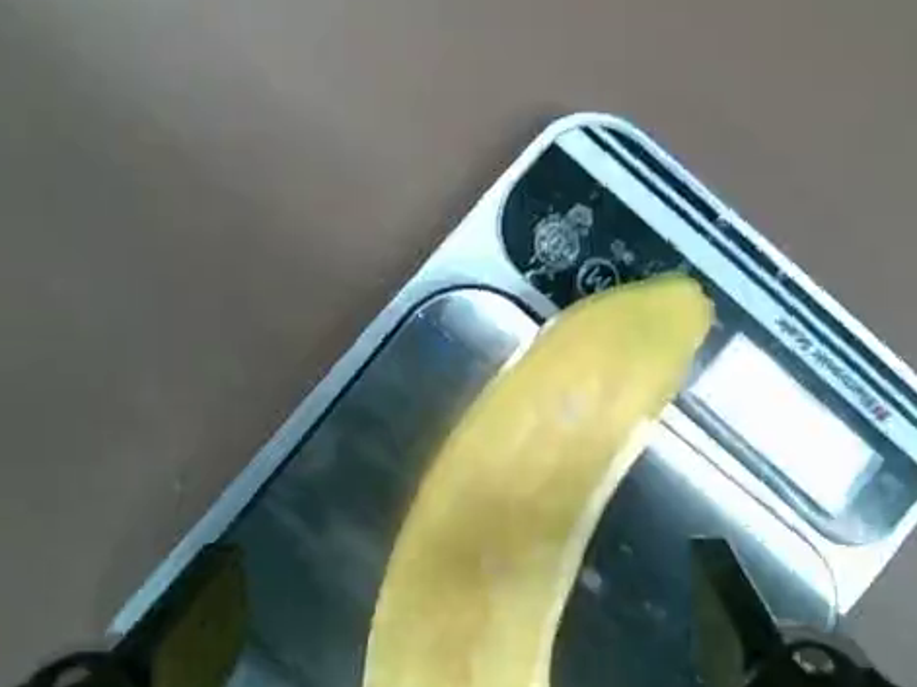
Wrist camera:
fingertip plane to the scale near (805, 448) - 46 mm
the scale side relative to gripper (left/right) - Right
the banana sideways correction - Right 9 mm
